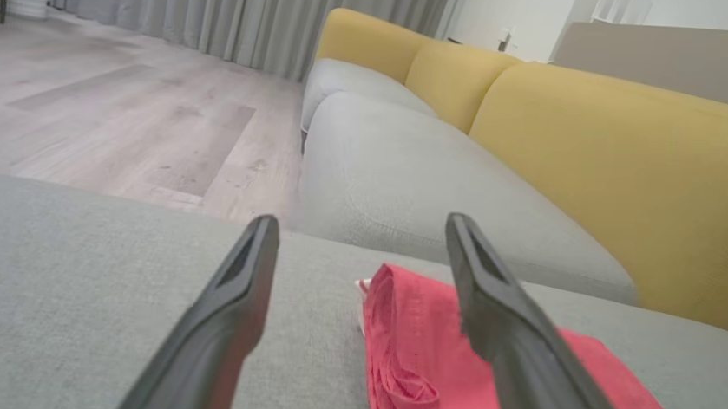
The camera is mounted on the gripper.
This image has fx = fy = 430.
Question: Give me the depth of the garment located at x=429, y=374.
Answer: 23.7cm

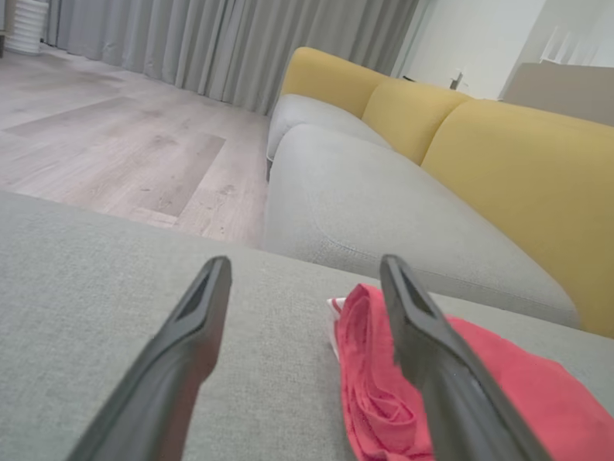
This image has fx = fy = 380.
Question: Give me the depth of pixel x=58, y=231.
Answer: 31.2cm

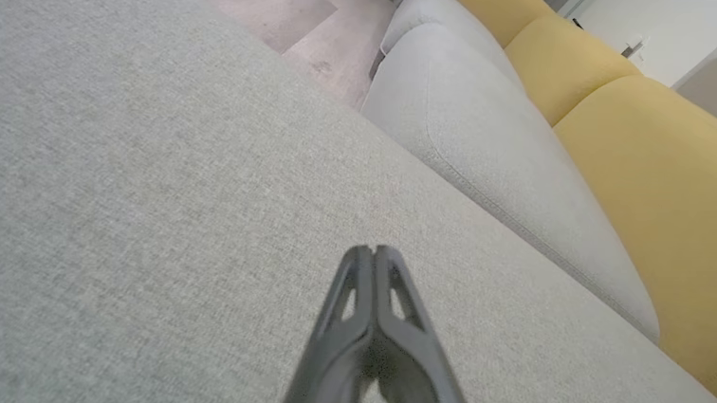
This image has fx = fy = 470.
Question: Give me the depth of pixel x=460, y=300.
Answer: 27.0cm

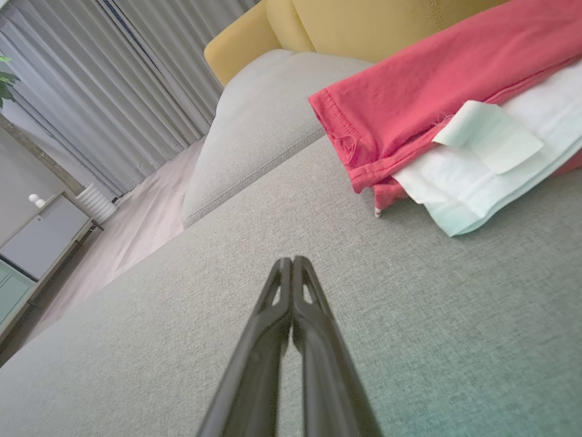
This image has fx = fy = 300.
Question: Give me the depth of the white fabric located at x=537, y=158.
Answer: 15.5cm

